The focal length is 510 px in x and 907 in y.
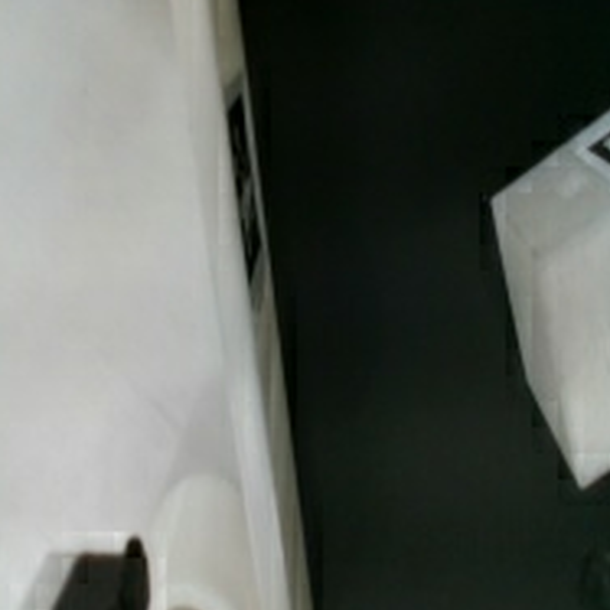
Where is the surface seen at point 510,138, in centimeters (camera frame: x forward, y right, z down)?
(12.1, 4.9, -2.2)

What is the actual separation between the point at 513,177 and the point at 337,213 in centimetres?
4.3

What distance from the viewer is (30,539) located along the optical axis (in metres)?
0.145

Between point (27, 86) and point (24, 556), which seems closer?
point (27, 86)

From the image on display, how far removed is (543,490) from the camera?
0.453ft

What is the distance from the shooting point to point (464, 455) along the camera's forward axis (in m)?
0.137

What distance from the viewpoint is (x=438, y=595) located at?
5.72 inches

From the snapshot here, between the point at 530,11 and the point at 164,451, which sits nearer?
the point at 530,11

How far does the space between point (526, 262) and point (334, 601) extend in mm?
77

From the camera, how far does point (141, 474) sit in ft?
0.460

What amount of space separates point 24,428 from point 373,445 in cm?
9.2

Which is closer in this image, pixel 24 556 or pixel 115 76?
pixel 115 76

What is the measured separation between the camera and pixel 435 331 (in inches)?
5.14

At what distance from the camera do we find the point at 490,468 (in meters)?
0.137

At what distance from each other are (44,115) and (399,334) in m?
0.090

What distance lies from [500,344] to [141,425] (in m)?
0.094

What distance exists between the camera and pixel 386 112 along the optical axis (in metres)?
0.121

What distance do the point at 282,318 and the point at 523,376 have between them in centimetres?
6.3

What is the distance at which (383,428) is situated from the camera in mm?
136

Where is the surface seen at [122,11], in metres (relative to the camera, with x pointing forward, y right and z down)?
(0.118, -0.041, -0.037)

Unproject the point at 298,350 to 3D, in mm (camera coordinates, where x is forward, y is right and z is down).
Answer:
(133, -2, 7)
